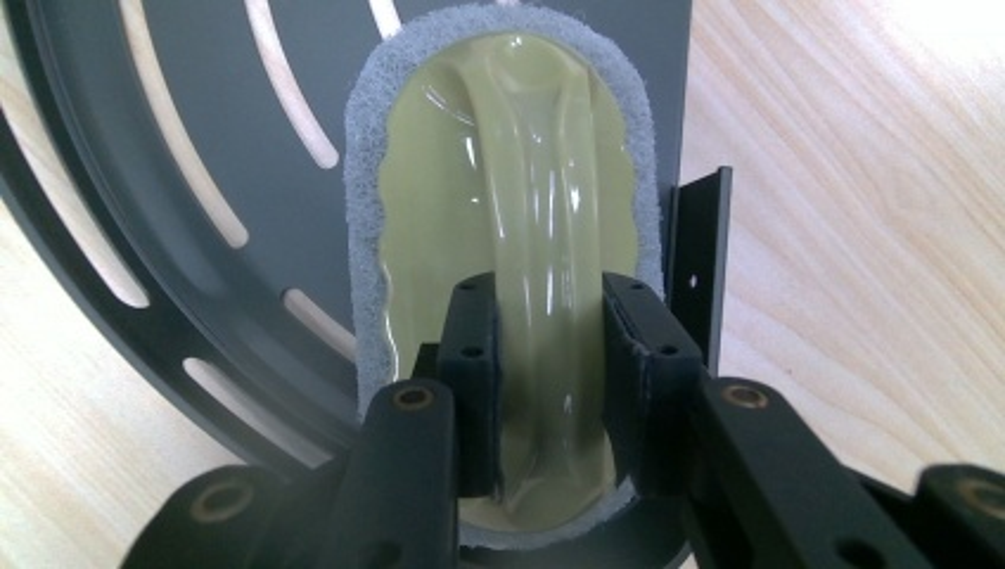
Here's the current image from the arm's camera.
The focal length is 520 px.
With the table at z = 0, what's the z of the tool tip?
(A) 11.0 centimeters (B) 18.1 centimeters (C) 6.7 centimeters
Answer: C
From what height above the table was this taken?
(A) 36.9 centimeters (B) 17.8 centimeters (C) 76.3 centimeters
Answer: B
